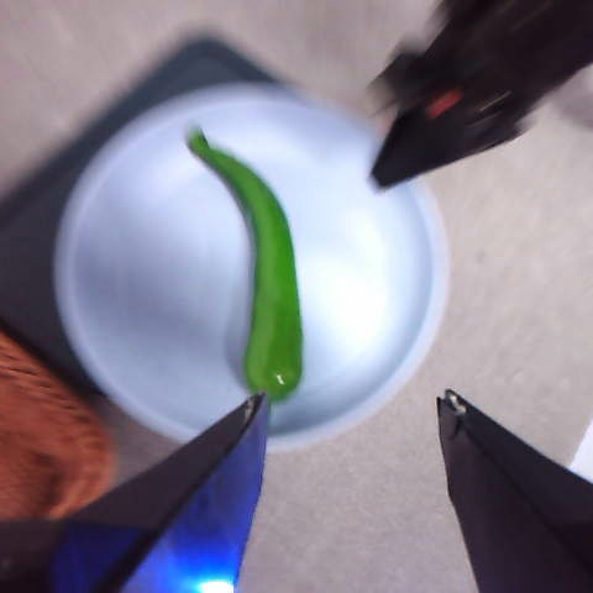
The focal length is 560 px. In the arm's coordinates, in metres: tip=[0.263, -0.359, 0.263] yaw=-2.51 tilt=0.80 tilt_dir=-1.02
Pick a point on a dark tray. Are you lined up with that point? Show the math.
Dark tray: pixel (12, 235)
Going straight down, the gripper lands at: (325, 504)
Gap right in the image ~ -0.217 m
Gap up in the image ~ 0.172 m
Image right, in the arm's axes = (cos(yaw), sin(yaw)) = (cos(-2.51), sin(-2.51)) = (-0.807, -0.590)
Image up, in the arm's axes = (-sin(yaw), cos(yaw)) = (0.590, -0.807)
Move = gap right * image right + gap up * image up = -0.217 * (-0.807, -0.590) + 0.172 * (0.590, -0.807) = (0.277, -0.011) m
Goal = tip + move = (0.263, -0.359) + (0.277, -0.011) = (0.540, -0.370) m
Length of the move = sqrt(0.277**2 + (-0.011)**2) = 0.277 m
Lined up (within 0.02 m)? 0.277 >= 0.02, so no
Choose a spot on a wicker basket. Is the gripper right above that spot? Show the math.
Wicker basket: pixel (12, 420)
Going straight down, the gripper lands at: (325, 504)
Gap right in the image ~ -0.186 m
Gap up in the image ~ 0.046 m
Image right, in the arm's axes = (cos(yaw), sin(yaw)) = (cos(-2.51), sin(-2.51)) = (-0.807, -0.590)
Image up, in the arm's axes = (-sin(yaw), cos(yaw)) = (0.590, -0.807)
Move = gap right * image right + gap up * image up = -0.186 * (-0.807, -0.590) + 0.046 * (0.590, -0.807) = (0.177, 0.073) m
Goal = tip + move = (0.263, -0.359) + (0.177, 0.073) = (0.440, -0.286) m
Length of the move = sqrt(0.177**2 + 0.073**2) = 0.191 m
Lined up (within 0.02 m)? 0.191 >= 0.02, so no
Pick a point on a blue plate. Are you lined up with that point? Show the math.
Blue plate: pixel (136, 247)
Going straight down, the gripper lands at: (325, 504)
Gap right in the image ~ -0.126 m
Gap up in the image ~ 0.153 m
Image right, in the arm's axes = (cos(yaw), sin(yaw)) = (cos(-2.51), sin(-2.51)) = (-0.807, -0.590)
Image up, in the arm's axes = (-sin(yaw), cos(yaw)) = (0.590, -0.807)
Move = gap right * image right + gap up * image up = -0.126 * (-0.807, -0.590) + 0.153 * (0.590, -0.807) = (0.192, -0.049) m
Goal = tip + move = (0.263, -0.359) + (0.192, -0.049) = (0.455, -0.408) m
Length of the move = sqrt(0.192**2 + (-0.049)**2) = 0.198 m
Lined up (within 0.02 m)? 0.198 >= 0.02, so no
